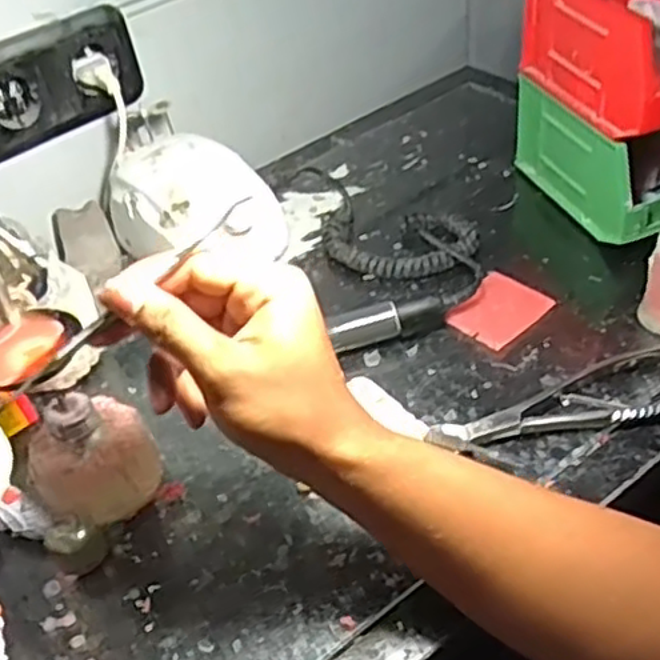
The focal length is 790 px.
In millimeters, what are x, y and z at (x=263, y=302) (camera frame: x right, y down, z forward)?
(-31, -12, 383)

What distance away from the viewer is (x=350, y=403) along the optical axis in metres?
0.384

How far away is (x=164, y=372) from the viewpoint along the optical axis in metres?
0.398

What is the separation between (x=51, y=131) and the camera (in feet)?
2.289

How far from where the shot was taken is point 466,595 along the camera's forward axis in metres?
0.381

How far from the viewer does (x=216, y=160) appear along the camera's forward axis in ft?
2.212

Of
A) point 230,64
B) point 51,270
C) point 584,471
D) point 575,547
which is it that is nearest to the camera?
point 575,547

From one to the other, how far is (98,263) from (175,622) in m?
0.378

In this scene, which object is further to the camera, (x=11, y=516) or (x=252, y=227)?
(x=252, y=227)

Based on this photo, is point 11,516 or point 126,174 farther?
point 126,174

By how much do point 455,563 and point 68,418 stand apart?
0.243 meters

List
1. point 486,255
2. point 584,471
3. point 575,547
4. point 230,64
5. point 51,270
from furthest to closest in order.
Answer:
point 230,64, point 486,255, point 51,270, point 584,471, point 575,547

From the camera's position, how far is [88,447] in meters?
0.472

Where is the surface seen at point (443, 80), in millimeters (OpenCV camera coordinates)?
(124, -264, 893)

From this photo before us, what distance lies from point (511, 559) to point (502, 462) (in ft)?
0.364

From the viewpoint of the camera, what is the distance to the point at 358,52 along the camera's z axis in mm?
845

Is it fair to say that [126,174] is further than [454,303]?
Yes

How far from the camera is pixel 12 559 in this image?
19.38 inches

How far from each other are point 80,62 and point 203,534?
414mm

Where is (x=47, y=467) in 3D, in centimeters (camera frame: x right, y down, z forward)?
(-16.7, 8.3, 47.2)

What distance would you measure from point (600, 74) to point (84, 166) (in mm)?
429

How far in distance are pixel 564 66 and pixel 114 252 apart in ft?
1.307

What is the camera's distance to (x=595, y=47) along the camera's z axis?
23.01 inches
